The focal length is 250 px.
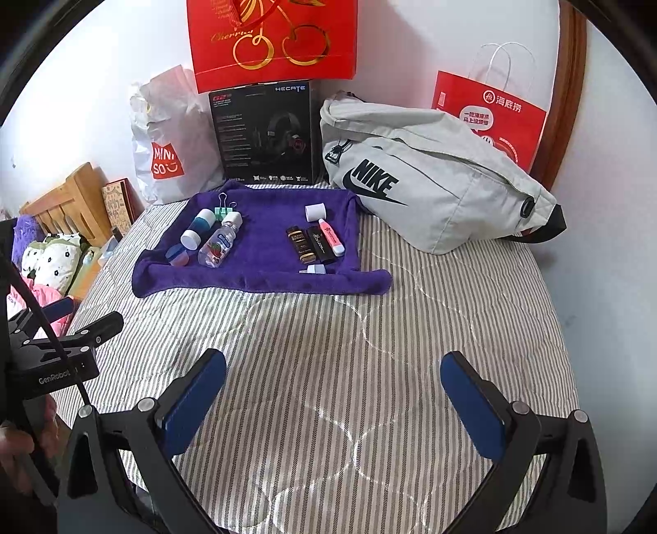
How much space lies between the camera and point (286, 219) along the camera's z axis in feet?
1.434

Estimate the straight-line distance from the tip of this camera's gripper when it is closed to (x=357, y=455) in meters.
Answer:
0.166

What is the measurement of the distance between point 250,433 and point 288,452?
0.045m

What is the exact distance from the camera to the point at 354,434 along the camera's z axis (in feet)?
0.738

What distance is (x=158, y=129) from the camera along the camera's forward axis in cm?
32.5

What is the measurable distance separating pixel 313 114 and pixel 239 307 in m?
0.372

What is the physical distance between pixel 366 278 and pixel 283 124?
34.5 cm

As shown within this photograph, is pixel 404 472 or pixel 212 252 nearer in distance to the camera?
pixel 404 472

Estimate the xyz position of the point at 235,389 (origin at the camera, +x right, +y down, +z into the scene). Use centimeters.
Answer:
(-11.2, 12.7, 25.3)

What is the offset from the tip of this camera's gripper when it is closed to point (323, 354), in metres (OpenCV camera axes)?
(-0.014, 0.052, 0.157)

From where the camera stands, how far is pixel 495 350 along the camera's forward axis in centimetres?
28.0

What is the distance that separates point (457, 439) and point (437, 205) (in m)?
0.299

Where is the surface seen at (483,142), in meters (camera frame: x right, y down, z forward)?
(0.212, -0.194, 0.274)

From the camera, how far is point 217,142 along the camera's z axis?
461mm

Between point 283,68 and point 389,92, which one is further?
point 389,92

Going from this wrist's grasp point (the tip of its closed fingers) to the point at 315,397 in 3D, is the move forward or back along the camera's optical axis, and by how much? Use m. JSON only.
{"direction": "forward", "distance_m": 0.123}

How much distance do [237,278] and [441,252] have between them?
31.5 cm

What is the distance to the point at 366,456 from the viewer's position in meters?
0.209

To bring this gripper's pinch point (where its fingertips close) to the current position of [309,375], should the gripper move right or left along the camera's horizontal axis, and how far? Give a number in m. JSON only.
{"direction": "left", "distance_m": 0.029}

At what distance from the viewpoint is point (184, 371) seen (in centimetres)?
25.9

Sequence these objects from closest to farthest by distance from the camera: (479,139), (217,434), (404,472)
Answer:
(404,472), (217,434), (479,139)

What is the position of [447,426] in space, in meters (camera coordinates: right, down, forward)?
(0.125, 0.163, 0.224)

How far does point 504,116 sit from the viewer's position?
323 mm

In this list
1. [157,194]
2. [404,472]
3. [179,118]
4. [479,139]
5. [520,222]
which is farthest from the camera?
[157,194]

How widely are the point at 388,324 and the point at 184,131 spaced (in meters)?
0.506

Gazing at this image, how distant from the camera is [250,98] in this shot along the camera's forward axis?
37.1 cm

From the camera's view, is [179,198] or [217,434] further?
[179,198]
